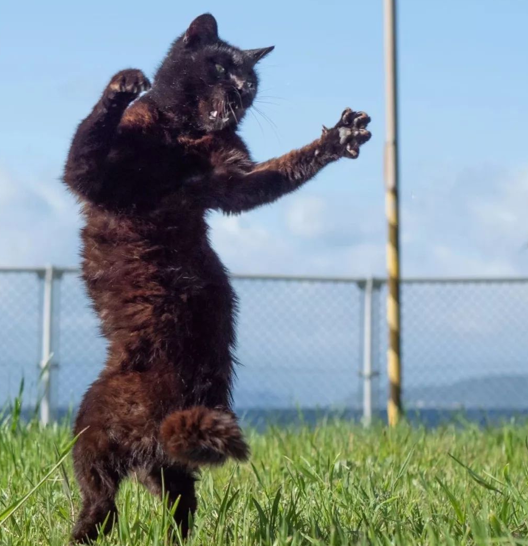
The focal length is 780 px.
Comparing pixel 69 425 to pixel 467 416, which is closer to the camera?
pixel 69 425

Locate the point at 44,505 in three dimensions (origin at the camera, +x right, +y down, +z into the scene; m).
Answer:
(-0.71, 0.75, 2.52)

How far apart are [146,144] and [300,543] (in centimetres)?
115

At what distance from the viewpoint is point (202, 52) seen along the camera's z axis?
241 centimetres

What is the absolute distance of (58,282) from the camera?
6603 millimetres

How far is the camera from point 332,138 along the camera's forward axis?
2.14 m

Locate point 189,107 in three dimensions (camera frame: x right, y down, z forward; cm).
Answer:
(-22, -49, 231)

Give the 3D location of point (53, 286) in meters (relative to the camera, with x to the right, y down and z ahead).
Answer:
(-1.78, 0.12, 6.58)

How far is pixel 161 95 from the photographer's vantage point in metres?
2.35

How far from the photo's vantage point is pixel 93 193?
2.18 m

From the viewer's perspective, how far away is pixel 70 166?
2198 millimetres

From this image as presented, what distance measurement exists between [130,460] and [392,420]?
3.64m

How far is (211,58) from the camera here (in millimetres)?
2384

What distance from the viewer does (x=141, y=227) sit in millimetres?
2141

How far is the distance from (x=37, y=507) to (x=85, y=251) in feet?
2.90

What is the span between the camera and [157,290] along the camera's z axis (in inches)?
82.0

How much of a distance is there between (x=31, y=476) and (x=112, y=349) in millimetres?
1083

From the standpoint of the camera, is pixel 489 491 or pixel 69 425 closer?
pixel 489 491

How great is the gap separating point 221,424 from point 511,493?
1129 mm

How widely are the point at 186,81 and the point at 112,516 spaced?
1.27 meters

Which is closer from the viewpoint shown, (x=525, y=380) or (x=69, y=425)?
(x=69, y=425)

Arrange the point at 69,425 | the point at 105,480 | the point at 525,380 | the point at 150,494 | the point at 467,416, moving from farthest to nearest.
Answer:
the point at 525,380
the point at 467,416
the point at 69,425
the point at 150,494
the point at 105,480

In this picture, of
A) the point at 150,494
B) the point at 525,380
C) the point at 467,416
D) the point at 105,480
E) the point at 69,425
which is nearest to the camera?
the point at 105,480
